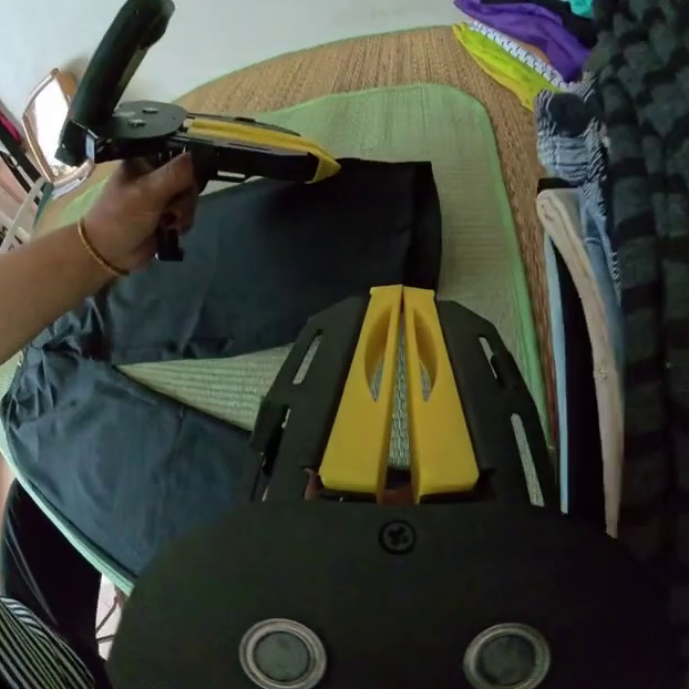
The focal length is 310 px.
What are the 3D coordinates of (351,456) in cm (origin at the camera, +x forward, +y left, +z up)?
(6.8, -0.1, -2.5)

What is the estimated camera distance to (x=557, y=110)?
0.098 meters

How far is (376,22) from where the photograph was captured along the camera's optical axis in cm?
37.3

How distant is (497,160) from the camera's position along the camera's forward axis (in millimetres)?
242

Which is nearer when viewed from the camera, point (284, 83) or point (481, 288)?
point (481, 288)

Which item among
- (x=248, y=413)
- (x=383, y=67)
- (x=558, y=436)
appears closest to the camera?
(x=558, y=436)

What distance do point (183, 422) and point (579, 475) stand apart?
11.93 inches

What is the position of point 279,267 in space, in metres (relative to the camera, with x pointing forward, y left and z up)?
(0.271, 0.059, 0.067)

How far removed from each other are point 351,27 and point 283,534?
71.2 centimetres

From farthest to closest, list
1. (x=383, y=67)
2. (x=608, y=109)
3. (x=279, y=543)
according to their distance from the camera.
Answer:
(x=383, y=67)
(x=608, y=109)
(x=279, y=543)

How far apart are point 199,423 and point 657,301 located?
0.307 metres

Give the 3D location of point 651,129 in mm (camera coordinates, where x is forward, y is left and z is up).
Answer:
(55, -108, 74)

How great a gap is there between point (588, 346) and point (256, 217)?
0.306 m

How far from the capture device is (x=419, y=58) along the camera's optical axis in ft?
1.103

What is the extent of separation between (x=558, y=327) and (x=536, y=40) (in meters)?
0.301

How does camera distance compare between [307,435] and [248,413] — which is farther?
[248,413]

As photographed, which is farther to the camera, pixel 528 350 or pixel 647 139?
pixel 528 350

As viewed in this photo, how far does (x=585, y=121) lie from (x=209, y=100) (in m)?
0.679

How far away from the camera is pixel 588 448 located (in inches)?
5.29

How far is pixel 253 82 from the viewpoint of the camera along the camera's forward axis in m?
0.448

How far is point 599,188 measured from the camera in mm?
84

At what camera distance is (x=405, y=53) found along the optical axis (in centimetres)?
34.9

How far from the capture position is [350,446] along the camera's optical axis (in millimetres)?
70
